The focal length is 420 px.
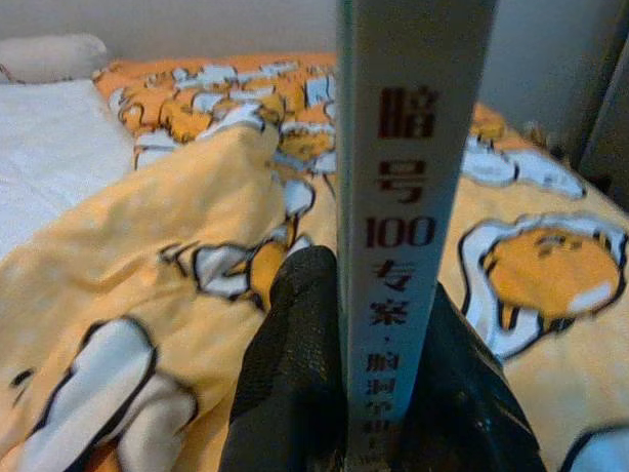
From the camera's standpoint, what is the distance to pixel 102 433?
0.232 metres

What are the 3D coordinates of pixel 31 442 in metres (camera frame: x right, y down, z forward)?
(-0.159, 0.116, 0.239)

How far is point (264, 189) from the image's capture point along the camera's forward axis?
0.453 meters

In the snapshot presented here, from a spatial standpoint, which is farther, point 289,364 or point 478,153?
point 478,153

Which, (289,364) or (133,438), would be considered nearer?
(289,364)

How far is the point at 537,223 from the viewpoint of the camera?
44.7 cm

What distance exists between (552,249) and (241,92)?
77.2cm

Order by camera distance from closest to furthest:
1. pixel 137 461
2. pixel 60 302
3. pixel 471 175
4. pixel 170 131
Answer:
pixel 137 461, pixel 60 302, pixel 471 175, pixel 170 131

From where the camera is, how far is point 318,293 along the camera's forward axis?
7.2 centimetres

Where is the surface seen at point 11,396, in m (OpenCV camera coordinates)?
(-0.204, 0.108, 0.287)

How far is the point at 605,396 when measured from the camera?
28.1 centimetres

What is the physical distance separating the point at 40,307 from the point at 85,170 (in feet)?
1.428

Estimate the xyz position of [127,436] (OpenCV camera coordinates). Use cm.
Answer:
(-10.3, 11.0, 23.2)

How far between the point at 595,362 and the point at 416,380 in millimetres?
317

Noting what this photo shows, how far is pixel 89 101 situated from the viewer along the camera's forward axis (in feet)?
3.279

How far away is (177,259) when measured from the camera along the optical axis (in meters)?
0.364

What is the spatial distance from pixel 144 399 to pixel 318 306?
0.223 metres

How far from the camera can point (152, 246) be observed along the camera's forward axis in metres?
0.370

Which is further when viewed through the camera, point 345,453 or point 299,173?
point 299,173

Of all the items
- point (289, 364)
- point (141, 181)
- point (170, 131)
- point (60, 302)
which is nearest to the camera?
point (289, 364)

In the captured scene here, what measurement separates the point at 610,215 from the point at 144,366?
0.498m

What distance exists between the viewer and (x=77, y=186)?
64.3 centimetres

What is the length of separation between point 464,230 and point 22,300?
0.404m
